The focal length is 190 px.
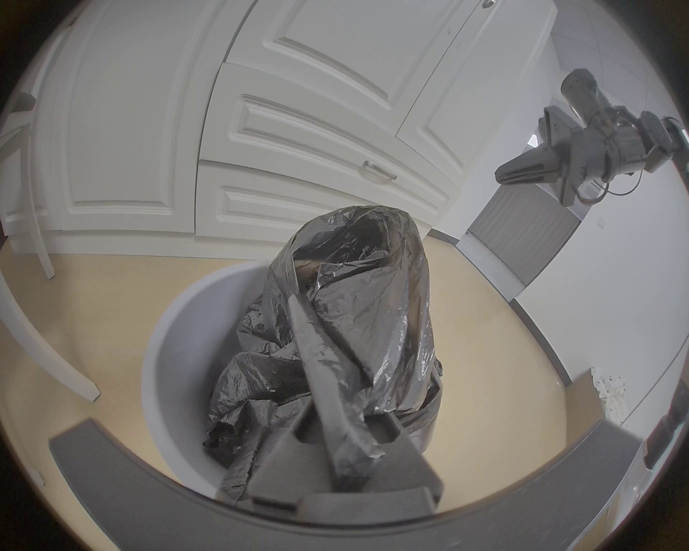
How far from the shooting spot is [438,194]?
0.573 meters

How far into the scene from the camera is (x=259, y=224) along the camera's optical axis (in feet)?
1.395

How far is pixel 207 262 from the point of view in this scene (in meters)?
0.428

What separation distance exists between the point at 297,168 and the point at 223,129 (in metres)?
0.167

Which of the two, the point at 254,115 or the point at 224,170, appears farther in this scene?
the point at 224,170

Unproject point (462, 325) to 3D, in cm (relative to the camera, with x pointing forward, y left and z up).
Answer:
(79.0, -57.6, -24.2)

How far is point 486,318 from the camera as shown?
995 mm

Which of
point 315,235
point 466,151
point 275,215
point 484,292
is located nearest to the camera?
point 315,235

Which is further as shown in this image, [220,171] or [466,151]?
[466,151]

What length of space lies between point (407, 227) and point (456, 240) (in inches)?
94.80

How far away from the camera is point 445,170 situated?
51.9 centimetres

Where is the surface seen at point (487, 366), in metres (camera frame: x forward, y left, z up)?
(0.639, -0.631, -0.398)

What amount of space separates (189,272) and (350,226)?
1.521 ft

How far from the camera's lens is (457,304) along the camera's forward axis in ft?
3.036

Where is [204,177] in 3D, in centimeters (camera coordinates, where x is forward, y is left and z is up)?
(28.9, 27.9, 19.6)

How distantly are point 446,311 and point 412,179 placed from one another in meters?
0.626

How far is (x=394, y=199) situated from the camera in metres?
0.522

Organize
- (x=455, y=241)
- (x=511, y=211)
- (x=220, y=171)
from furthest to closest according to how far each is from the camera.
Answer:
(x=511, y=211) → (x=455, y=241) → (x=220, y=171)

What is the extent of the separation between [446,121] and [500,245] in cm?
626.2

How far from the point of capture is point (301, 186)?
396mm

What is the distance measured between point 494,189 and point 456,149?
5.972ft

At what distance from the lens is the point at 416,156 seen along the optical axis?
433 millimetres

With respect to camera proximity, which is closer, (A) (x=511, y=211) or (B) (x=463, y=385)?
(B) (x=463, y=385)
